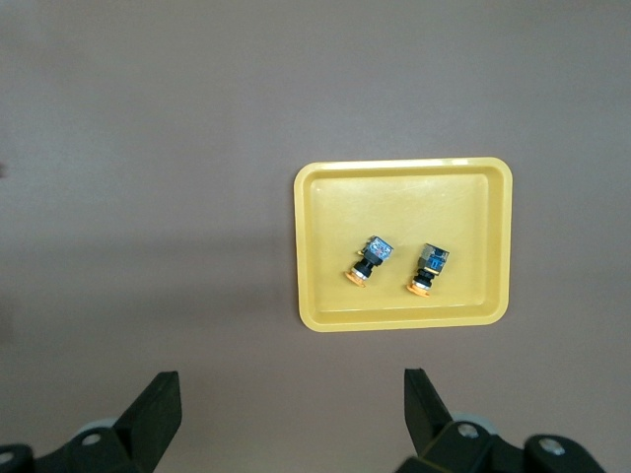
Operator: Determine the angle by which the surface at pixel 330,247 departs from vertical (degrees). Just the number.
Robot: 89
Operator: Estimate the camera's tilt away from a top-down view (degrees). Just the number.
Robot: 8
